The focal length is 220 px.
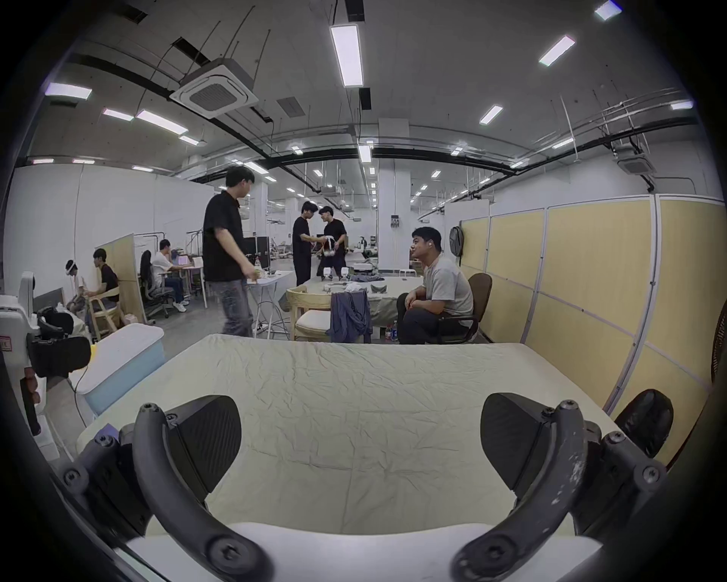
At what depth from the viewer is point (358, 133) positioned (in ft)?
17.52

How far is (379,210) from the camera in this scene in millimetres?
6414

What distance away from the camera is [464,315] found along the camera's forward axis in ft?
4.59

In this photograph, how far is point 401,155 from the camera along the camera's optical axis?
5.33 meters

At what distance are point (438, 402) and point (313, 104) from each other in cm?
724.2

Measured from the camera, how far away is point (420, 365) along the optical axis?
934mm

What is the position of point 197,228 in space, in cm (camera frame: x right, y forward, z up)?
(-470.5, 474.2, 179.6)

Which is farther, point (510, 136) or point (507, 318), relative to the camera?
point (510, 136)

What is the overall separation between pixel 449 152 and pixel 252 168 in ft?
20.12

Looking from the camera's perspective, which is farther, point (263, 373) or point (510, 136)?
point (510, 136)

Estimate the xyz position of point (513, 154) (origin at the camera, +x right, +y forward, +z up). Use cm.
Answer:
(562.7, 567.8, 516.8)

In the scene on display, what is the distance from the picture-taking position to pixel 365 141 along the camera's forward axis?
5.63m

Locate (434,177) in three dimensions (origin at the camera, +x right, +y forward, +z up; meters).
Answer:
(2.796, 7.507, 4.524)

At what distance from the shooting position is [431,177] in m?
7.50

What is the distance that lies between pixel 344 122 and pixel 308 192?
3228 mm

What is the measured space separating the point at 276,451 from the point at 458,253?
320.3 centimetres

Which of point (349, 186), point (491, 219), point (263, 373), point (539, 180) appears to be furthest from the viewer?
point (349, 186)

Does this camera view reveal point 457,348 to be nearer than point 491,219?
Yes

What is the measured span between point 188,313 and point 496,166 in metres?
8.63

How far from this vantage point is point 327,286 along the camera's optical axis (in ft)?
7.97

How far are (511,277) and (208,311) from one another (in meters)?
4.23

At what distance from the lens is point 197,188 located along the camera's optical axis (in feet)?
15.02

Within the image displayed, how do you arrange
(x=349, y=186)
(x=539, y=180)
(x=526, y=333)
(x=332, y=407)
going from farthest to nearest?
(x=349, y=186) → (x=539, y=180) → (x=526, y=333) → (x=332, y=407)
